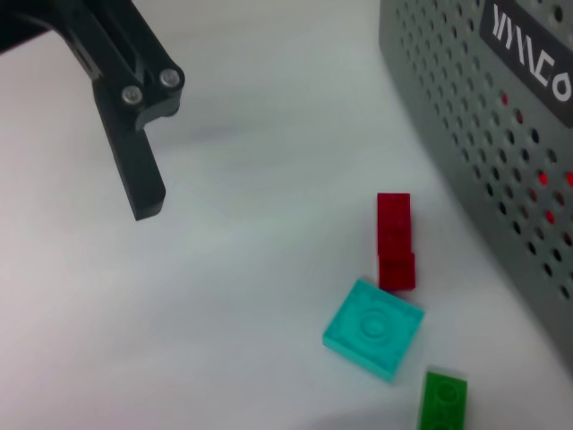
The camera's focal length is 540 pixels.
Query: Of the small red block at pixel (397, 266) and the teal block at pixel (372, 329), which is physically wider?
Result: teal block
Query: Image-space vertical direction needed to move the green block at pixel (444, 391) onto the small red block at pixel (397, 266): up or down?
Result: up
Query: Horizontally speaking, does the small red block at pixel (397, 266) need to move left or right to be in the middle of the image?
Result: left
